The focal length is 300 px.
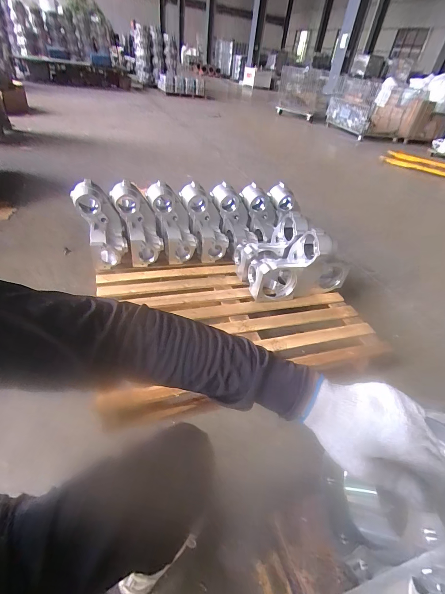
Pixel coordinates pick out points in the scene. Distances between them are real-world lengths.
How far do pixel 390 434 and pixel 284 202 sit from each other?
147.5 cm

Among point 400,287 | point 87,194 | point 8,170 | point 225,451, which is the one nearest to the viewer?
point 225,451

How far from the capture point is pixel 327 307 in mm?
1334

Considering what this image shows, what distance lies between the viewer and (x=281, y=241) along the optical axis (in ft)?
4.408

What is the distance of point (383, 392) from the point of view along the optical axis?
1.031 feet

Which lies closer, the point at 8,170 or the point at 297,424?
the point at 297,424

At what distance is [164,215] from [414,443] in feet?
4.488

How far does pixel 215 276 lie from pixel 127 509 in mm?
1035

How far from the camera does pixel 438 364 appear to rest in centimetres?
138.7

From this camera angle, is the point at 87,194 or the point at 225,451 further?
the point at 87,194

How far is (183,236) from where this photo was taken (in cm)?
142.2

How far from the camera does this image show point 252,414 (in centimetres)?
104.1

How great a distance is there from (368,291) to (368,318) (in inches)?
8.37

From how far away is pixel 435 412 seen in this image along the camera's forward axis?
368mm

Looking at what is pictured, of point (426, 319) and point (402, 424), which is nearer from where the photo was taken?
point (402, 424)

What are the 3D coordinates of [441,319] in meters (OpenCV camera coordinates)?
(1.154, 0.118, 1.560)

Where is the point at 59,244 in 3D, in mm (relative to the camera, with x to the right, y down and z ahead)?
(-967, -307, 1749)

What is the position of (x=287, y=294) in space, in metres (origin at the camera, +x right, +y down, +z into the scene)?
(0.288, -0.011, 1.305)

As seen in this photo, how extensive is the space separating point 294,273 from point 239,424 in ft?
2.150

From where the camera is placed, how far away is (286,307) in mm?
1311

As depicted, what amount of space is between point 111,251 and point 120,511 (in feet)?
3.370

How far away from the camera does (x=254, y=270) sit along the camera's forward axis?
4.195 ft

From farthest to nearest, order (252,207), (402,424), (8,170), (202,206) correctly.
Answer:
(8,170) → (252,207) → (202,206) → (402,424)
